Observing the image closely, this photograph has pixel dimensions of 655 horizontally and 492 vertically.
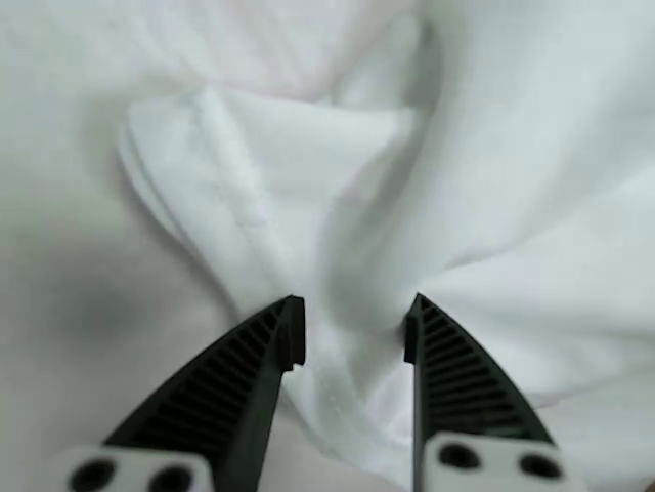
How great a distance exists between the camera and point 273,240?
0.424 ft

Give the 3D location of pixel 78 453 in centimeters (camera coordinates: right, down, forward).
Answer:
(-3.6, 3.3, 7.1)

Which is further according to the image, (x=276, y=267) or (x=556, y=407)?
(x=556, y=407)

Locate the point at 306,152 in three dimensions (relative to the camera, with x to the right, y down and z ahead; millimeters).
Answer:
(-3, -23, 121)

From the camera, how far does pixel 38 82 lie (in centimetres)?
10.9

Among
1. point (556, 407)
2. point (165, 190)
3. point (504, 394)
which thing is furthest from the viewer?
point (556, 407)

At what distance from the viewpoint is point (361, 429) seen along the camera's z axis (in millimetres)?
159

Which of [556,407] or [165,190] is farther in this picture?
[556,407]

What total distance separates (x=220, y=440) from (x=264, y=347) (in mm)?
27

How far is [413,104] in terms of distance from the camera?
0.123 metres

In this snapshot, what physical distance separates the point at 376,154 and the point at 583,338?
0.099 meters

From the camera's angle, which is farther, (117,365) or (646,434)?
(646,434)

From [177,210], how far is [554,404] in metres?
0.155

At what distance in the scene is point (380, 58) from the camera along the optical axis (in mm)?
115

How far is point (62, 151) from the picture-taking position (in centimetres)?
11.7

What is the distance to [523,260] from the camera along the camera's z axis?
14.3 cm

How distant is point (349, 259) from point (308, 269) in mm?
12

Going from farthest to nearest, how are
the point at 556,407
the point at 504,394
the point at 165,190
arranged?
the point at 556,407
the point at 165,190
the point at 504,394

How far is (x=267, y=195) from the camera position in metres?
0.125

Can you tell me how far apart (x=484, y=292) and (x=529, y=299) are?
1.5 cm

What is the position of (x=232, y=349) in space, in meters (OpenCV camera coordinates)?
(-0.019, 0.024, 0.104)

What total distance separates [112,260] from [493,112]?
10.9 centimetres

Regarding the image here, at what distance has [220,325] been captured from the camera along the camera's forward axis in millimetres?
144
